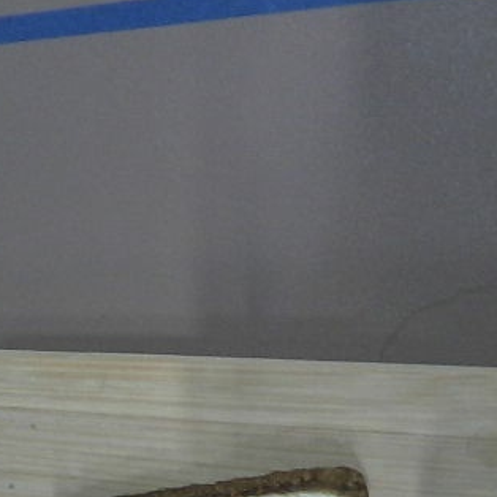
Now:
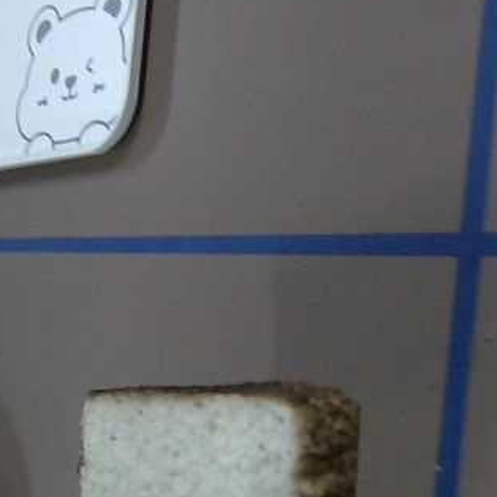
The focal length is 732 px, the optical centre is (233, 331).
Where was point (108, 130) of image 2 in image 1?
out of view
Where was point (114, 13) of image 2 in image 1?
out of view
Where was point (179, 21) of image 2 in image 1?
out of view
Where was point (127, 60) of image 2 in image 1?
out of view
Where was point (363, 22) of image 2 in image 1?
out of view
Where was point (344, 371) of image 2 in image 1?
out of view
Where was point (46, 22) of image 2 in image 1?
out of view
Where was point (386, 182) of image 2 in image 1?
out of view
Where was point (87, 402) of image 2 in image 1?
out of view
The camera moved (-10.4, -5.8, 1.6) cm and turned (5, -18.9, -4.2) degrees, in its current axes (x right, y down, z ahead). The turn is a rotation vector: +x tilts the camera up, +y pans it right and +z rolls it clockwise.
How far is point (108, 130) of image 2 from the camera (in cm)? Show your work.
In image 1: out of view, so can't triangulate
Estimated depth ≈ 45.1 cm
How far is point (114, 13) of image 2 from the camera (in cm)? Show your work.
In image 1: out of view, so can't triangulate
Estimated depth ≈ 45.8 cm
